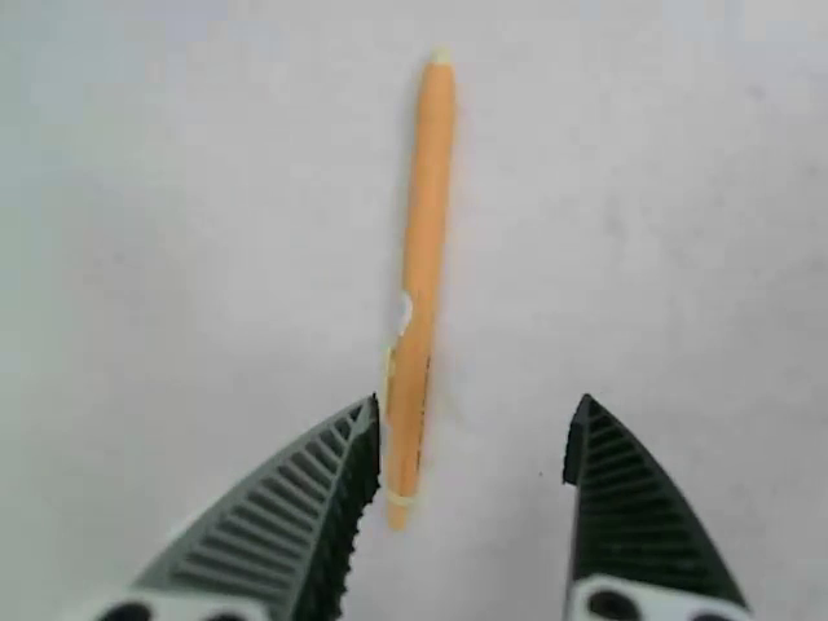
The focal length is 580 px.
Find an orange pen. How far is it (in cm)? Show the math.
Position in the image: (422, 246)
Endpoints: (391, 526), (443, 53)
Span in pixels = √((443 - 391)² + (526 - 53)²) = 476 px
Actual span ≈ 15.1 cm
Distance from the camera = focal length · actual span / span in pixels = 580 · 15.1 / 476 = 18.4 cm
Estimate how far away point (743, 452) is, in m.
0.17
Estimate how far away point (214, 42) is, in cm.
18.8
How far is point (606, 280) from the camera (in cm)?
17.0
